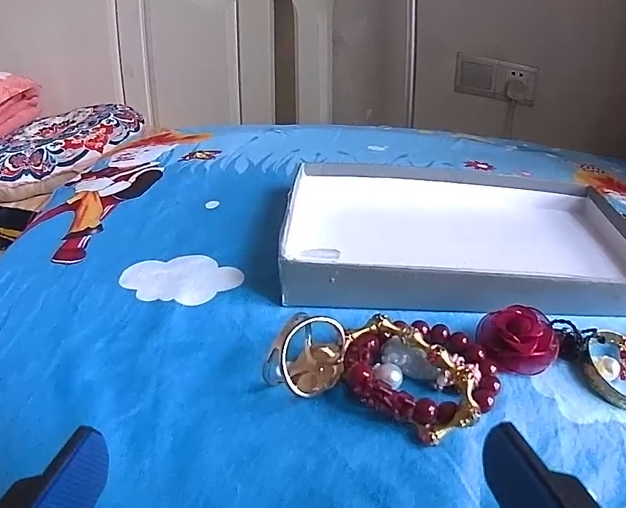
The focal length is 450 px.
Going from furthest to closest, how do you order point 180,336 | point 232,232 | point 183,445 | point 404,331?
point 232,232
point 180,336
point 404,331
point 183,445

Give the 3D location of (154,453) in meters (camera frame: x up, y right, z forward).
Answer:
(-0.089, -0.072, 0.182)

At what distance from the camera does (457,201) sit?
0.402m

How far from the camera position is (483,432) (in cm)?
19.3

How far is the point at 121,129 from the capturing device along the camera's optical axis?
29.96 inches

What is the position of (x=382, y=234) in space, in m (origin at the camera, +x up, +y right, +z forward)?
(0.016, 0.053, 0.349)

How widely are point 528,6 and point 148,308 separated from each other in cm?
92.9

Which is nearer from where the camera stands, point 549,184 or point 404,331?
point 404,331

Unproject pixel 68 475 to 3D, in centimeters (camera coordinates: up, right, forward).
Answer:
(-4.7, -5.3, 7.9)

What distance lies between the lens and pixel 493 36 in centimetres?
82.3

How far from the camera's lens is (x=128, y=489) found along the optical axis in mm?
164

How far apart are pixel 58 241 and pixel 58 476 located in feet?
1.100

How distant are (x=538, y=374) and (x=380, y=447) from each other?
0.345 feet

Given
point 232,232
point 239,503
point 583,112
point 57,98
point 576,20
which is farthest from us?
point 57,98

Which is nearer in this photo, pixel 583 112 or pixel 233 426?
pixel 233 426

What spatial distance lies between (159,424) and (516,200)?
365 mm

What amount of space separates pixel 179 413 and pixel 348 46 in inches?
35.36

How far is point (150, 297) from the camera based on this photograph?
0.286 metres

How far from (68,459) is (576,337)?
0.260m

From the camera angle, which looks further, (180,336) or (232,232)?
(232,232)

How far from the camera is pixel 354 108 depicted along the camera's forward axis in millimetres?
978

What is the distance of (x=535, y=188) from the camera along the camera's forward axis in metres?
0.401

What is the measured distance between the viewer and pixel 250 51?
921 millimetres
